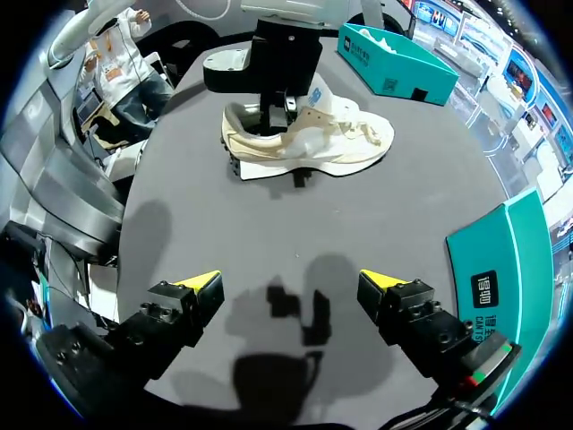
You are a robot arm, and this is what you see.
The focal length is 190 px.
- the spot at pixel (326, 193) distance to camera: 29.2 cm
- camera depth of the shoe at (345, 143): 26.6 cm
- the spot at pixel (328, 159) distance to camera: 28.0 cm
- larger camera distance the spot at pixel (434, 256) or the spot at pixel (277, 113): the spot at pixel (434, 256)
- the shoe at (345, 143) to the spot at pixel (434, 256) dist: 23.6 cm
